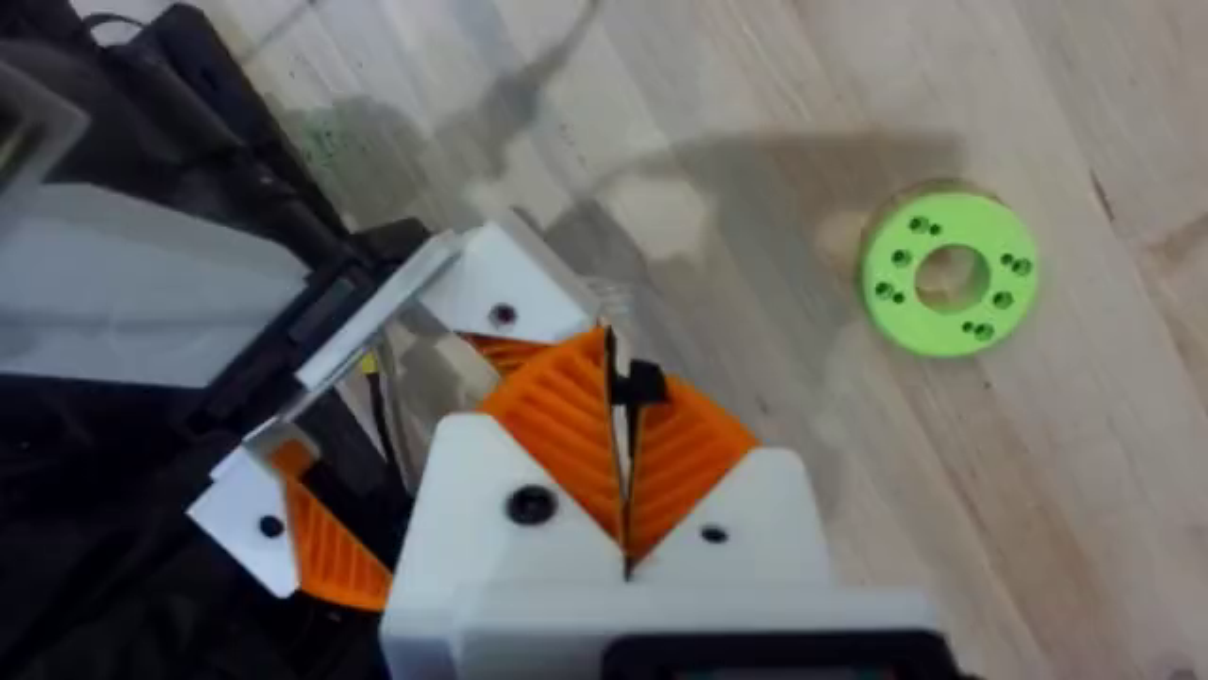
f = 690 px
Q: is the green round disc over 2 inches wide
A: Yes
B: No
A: A: Yes
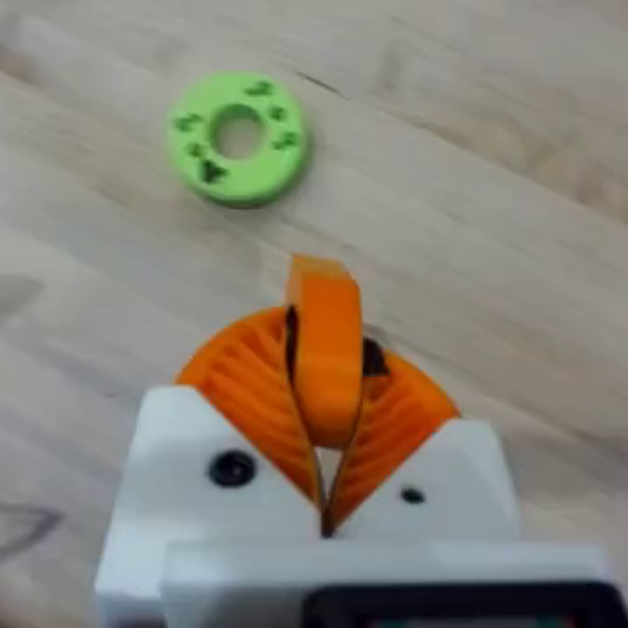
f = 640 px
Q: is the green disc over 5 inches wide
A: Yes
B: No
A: B: No
